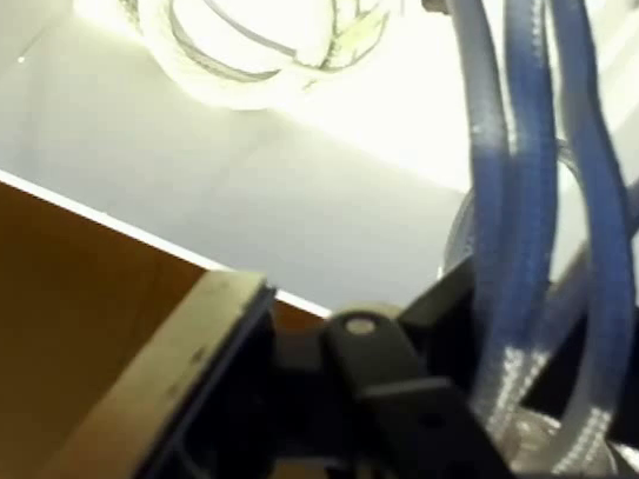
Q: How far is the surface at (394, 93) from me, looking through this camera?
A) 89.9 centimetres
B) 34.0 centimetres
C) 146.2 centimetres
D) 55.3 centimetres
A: D
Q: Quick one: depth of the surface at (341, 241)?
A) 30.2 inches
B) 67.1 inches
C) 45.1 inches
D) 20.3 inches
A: D
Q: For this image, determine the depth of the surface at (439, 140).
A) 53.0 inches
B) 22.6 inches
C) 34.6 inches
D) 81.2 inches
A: B
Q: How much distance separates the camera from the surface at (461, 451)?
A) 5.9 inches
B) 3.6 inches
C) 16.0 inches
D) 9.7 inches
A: B
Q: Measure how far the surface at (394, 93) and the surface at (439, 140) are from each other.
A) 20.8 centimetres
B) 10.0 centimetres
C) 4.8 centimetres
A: C
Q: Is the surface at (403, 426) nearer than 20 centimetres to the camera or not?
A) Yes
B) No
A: A
